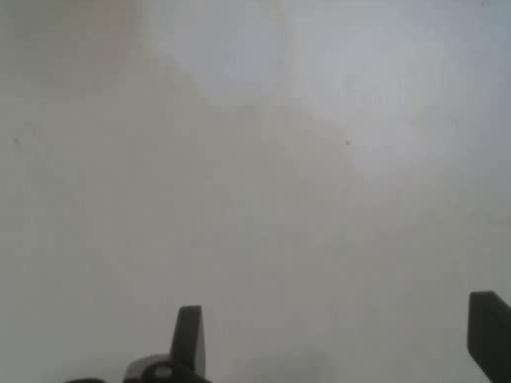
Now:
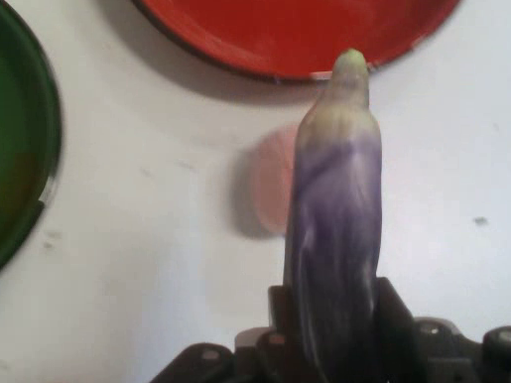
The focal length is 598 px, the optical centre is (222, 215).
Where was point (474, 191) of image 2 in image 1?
out of view
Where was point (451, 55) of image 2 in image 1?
out of view
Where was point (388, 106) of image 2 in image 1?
out of view
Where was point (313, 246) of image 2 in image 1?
out of view
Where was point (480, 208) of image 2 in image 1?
out of view
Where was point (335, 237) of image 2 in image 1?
out of view
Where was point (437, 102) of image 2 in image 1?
out of view
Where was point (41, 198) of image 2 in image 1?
out of view
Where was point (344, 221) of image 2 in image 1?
out of view
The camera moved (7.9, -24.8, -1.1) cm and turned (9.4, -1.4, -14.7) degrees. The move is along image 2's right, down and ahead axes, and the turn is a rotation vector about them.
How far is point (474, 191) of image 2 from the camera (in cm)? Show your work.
Match in image 1: out of view, so can't triangulate
Depth ≈ 39.1 cm
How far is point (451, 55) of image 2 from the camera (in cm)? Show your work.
Match in image 1: out of view, so can't triangulate
Depth ≈ 40.8 cm
